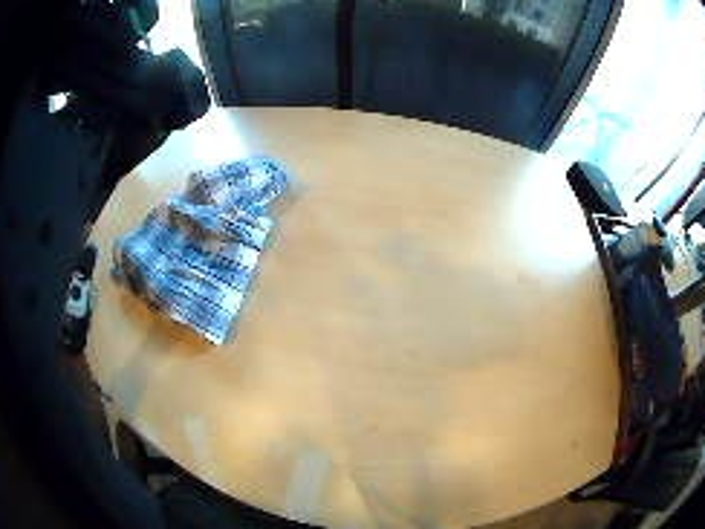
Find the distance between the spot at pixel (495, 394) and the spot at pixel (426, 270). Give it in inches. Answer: 7.3 in.
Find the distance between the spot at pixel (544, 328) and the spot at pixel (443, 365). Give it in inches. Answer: 6.5 in.
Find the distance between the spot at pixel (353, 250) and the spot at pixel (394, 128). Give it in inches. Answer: 16.1 in.
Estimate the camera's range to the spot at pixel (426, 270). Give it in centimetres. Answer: 30.0 cm.
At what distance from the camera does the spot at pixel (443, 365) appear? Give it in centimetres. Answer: 23.9 cm.
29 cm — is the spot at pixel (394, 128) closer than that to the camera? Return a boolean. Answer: False
